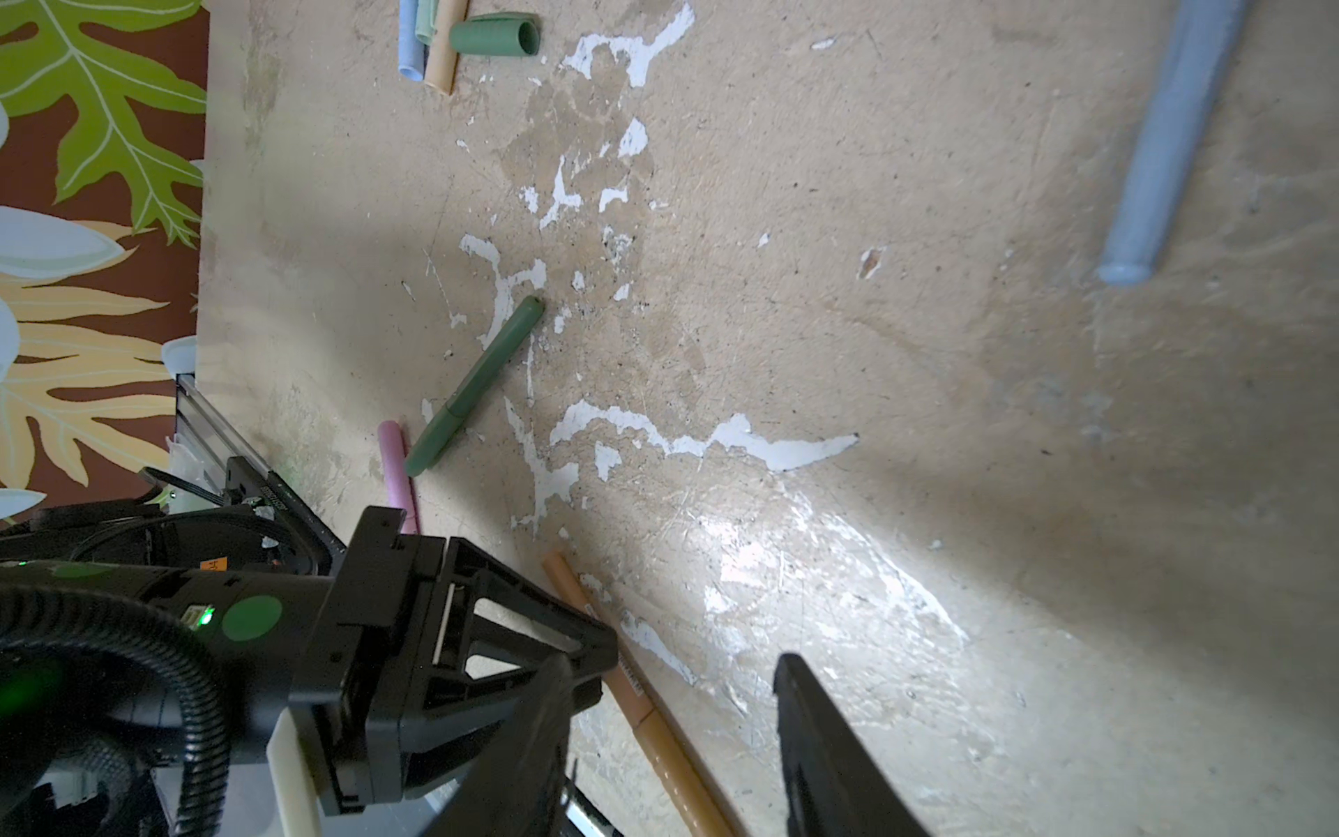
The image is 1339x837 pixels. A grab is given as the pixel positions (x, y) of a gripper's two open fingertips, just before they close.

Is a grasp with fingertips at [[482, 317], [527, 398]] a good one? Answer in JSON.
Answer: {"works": true}

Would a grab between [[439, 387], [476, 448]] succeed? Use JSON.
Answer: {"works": true}

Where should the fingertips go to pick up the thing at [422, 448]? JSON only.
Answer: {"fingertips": [[461, 373], [484, 423]]}

